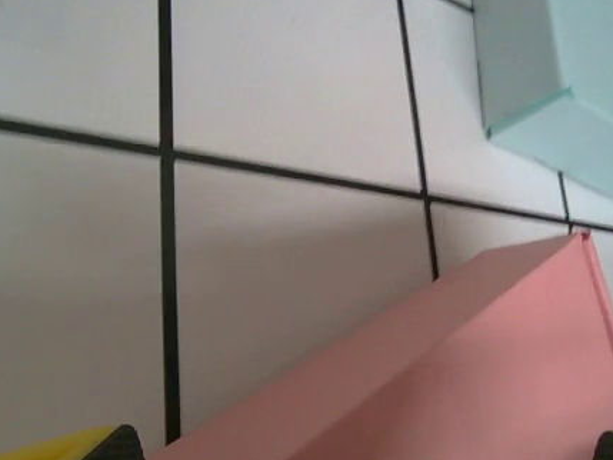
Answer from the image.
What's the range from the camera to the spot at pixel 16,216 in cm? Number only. 13.4
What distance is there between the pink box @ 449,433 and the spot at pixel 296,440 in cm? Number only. 4.1
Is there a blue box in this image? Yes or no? yes
